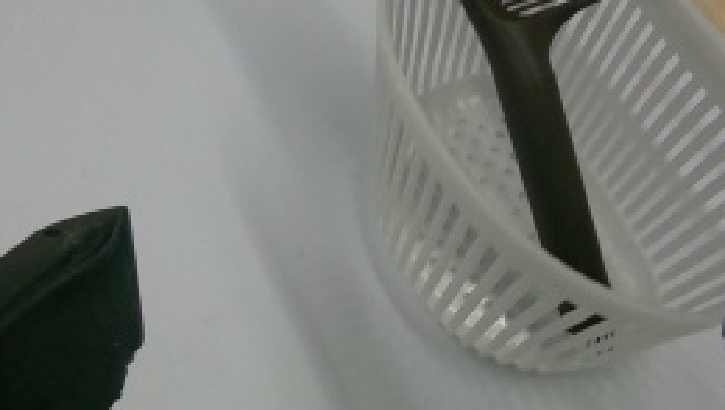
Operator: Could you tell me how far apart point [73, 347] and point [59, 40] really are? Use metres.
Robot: 0.235 m.
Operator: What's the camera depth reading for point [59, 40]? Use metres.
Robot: 0.265 m.
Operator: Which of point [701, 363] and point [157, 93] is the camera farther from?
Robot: Point [157, 93].
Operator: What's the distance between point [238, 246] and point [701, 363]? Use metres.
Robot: 0.175 m.
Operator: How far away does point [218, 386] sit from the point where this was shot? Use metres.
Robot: 0.206 m.
